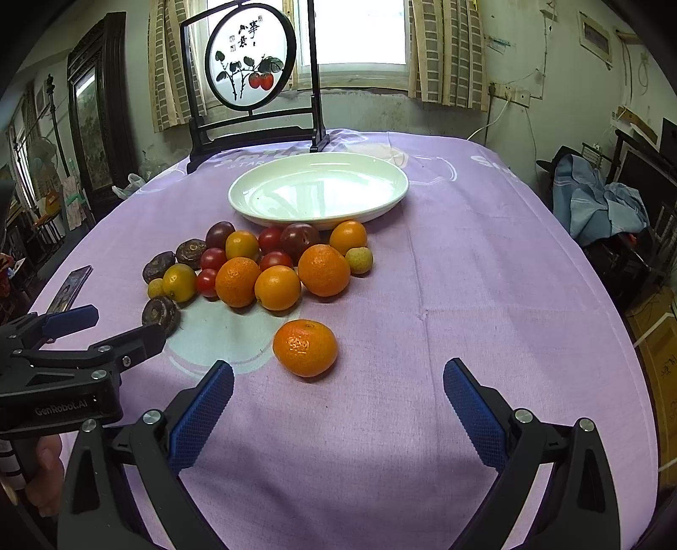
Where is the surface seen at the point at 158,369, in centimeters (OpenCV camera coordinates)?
(-15.4, 6.9, 17.6)

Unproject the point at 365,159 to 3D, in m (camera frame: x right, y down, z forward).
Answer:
(0.045, -0.225, 0.414)

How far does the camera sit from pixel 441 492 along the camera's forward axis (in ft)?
0.364

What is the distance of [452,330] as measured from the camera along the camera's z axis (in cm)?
19.5

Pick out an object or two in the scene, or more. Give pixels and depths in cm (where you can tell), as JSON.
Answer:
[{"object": "empty white oval plate", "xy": [394, 193]}, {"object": "lone orange mandarin", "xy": [305, 347], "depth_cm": 16.1}]

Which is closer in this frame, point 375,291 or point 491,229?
point 375,291

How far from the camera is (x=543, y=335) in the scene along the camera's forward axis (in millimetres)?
179

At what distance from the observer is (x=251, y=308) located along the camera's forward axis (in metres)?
0.223

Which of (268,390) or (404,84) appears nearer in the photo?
(268,390)

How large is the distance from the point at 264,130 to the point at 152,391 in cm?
61.6

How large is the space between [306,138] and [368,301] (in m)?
0.501

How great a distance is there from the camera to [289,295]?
20.6cm

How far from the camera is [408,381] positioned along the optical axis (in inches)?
6.62

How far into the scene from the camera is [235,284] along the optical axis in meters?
0.203

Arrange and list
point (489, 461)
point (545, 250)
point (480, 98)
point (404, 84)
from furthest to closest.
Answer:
point (404, 84)
point (480, 98)
point (545, 250)
point (489, 461)

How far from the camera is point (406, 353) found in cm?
18.4

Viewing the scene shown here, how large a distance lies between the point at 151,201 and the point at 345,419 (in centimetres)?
56.3
